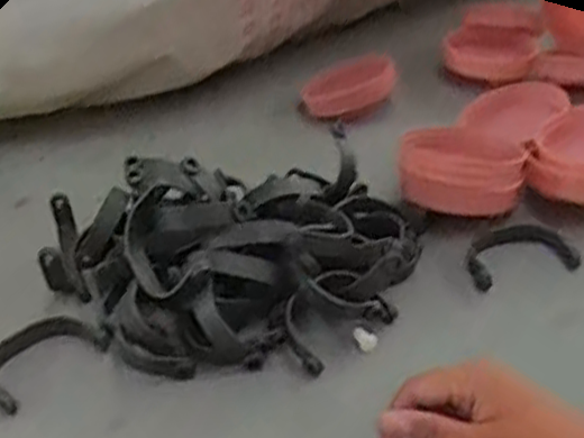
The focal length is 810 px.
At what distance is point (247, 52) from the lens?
887 mm

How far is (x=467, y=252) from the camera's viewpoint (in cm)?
58.5

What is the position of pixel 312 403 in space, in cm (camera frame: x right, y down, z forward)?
(1.3, 11.1, 49.0)

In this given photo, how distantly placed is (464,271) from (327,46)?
17.95 inches

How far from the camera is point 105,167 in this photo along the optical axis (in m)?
0.738

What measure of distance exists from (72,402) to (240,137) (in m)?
0.340

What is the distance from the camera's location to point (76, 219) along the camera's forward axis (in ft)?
2.134

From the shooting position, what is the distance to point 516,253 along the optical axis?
1.880 ft

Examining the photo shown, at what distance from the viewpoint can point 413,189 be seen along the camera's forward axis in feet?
2.000

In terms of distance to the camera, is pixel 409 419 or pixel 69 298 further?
pixel 69 298

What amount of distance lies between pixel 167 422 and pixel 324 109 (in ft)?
1.594

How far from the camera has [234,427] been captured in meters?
0.478

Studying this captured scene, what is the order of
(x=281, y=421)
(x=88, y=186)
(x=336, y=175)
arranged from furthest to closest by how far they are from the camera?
(x=88, y=186) → (x=336, y=175) → (x=281, y=421)

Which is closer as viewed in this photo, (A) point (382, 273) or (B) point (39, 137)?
(A) point (382, 273)

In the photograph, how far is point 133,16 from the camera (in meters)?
0.724

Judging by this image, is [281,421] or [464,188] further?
[464,188]

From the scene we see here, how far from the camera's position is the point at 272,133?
76.1 cm

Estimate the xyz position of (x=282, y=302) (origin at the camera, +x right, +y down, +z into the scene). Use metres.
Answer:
(-0.006, 0.054, 0.522)

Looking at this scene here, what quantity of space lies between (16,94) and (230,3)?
21.5cm

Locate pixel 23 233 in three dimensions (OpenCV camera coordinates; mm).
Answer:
(-214, 11, 655)

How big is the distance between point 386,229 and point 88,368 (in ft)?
0.740

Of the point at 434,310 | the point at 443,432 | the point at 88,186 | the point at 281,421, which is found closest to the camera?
the point at 443,432

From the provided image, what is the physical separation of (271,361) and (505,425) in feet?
0.558
